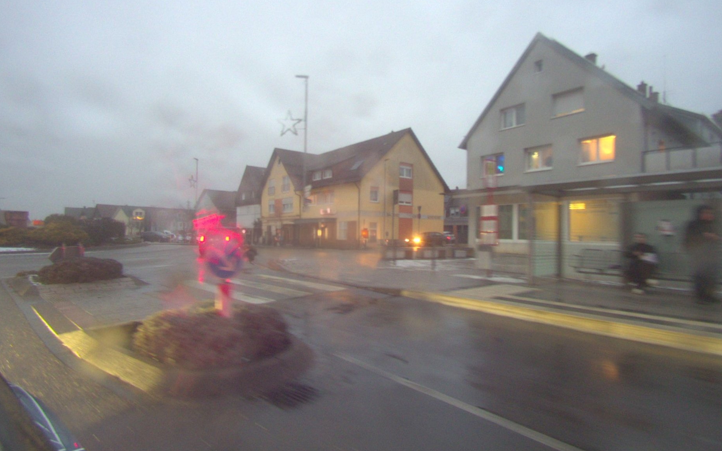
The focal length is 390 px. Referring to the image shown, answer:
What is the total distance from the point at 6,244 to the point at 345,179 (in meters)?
26.2

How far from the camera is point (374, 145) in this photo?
42.6 m

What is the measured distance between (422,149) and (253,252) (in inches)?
1566

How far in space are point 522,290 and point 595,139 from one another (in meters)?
16.6

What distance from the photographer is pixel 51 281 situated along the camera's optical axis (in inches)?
359

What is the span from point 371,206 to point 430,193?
8707 mm

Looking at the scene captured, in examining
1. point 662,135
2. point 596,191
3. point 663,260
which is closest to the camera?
point 663,260

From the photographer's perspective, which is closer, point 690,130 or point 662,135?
point 662,135

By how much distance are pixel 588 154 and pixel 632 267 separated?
48.1 ft

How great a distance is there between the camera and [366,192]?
124 feet

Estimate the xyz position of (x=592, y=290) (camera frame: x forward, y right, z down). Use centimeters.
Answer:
(832, 489, 133)

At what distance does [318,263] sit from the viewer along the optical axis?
13.9m

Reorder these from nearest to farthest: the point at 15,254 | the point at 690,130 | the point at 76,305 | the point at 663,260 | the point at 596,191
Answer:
the point at 76,305 → the point at 663,260 → the point at 596,191 → the point at 15,254 → the point at 690,130

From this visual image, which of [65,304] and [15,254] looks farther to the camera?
[15,254]

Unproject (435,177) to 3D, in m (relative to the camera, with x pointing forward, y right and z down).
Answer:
(44.11, 8.39, -5.29)

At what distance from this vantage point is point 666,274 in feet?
26.5

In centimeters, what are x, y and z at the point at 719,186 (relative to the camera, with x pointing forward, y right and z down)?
(783, 708, -75)

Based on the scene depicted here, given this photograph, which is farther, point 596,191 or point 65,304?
point 596,191

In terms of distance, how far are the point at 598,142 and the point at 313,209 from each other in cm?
2980

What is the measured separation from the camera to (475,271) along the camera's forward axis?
11093 millimetres

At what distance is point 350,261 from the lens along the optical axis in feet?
48.6

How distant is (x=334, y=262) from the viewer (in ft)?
46.2

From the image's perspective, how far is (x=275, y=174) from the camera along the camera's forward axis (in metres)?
52.4
